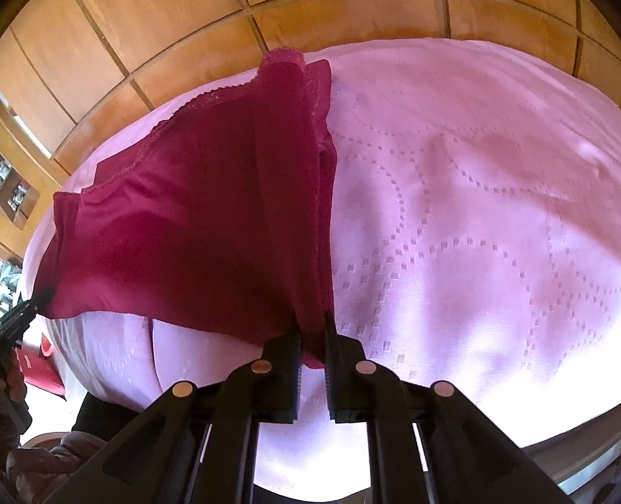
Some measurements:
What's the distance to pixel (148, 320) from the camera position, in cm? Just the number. 18.1
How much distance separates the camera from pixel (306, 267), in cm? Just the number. 10.2
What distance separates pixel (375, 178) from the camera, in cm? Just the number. 18.5
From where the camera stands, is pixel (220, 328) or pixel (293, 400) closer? pixel (293, 400)
